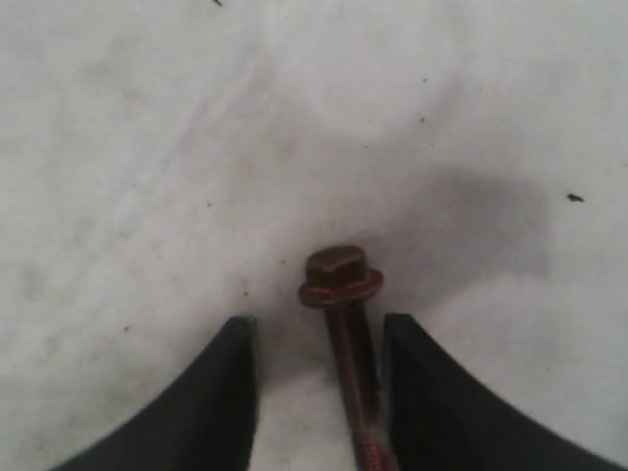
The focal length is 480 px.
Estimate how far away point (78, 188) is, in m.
0.11
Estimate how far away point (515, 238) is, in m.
0.13
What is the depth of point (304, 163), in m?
0.12
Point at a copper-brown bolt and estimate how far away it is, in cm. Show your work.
Location: (340, 280)
Edges: (338, 246), (352, 442)
Size in pixels = √((352 - 338)² + (442 - 246)²) = 196 px
Real size ≈ 5.0 cm
Distance from the camera = focal length · real size / size in pixels = 480 · 5.0 / 196 = 12.2 cm
